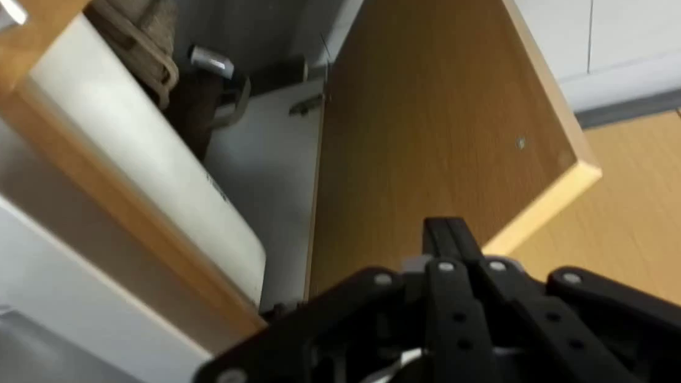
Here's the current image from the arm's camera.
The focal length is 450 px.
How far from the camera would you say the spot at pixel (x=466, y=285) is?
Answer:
11.5 centimetres.
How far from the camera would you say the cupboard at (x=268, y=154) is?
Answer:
90.5 centimetres.
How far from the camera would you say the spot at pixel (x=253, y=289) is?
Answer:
56.5 centimetres.
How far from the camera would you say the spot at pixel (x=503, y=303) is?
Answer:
10.7 centimetres.
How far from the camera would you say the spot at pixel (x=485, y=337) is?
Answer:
8.9 centimetres.
